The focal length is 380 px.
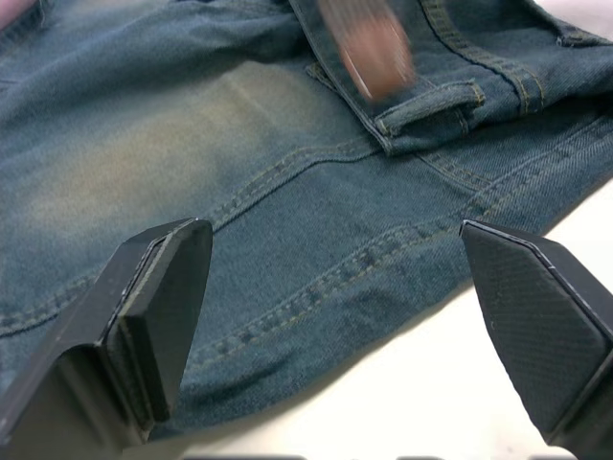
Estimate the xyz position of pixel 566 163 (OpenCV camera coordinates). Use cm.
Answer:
(12.0, -3.0, 17.0)

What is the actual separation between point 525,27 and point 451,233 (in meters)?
0.15

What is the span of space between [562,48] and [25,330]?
11.31 inches

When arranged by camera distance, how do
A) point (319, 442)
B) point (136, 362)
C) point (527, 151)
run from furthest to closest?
1. point (527, 151)
2. point (319, 442)
3. point (136, 362)

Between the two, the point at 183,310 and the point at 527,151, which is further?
the point at 527,151

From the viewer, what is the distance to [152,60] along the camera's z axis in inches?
8.98

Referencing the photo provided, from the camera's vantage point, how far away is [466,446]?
12.2cm

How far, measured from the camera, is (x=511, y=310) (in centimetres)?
7.9

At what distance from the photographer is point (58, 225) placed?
0.617 feet

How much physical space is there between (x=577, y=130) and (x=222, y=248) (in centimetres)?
18.0

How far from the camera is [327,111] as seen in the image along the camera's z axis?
216 mm

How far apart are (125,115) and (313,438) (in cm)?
20.0

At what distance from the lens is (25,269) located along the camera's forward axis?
0.18 m

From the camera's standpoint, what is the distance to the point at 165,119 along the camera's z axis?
221 millimetres

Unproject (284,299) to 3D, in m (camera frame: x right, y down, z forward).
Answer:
(-0.008, 0.028, 0.150)

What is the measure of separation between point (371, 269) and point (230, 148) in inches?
4.21

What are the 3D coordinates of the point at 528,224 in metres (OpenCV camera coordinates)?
(0.095, -0.002, 0.160)

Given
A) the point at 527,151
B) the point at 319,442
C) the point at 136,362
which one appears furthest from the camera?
the point at 527,151

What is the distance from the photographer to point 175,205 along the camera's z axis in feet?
0.62

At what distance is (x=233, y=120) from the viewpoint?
21.7 cm

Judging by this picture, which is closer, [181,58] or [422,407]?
[422,407]

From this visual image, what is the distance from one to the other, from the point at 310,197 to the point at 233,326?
6.9 cm

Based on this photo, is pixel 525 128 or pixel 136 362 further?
pixel 525 128
